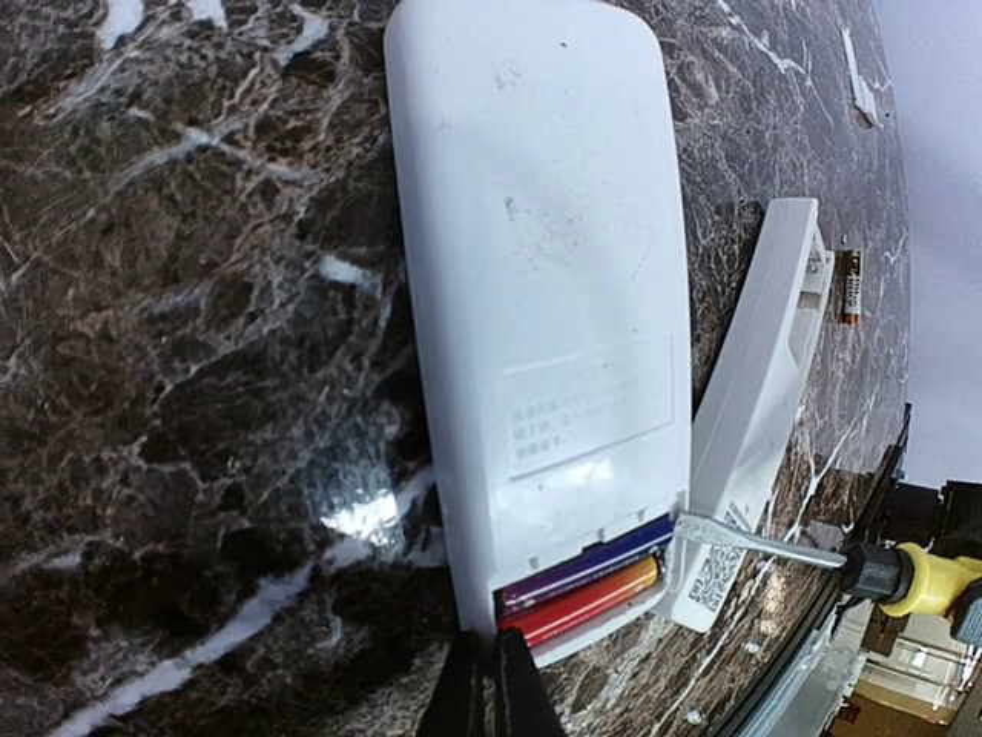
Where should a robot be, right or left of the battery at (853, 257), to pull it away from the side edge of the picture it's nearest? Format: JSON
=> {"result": "left"}
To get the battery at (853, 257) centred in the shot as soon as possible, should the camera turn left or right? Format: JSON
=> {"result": "right"}
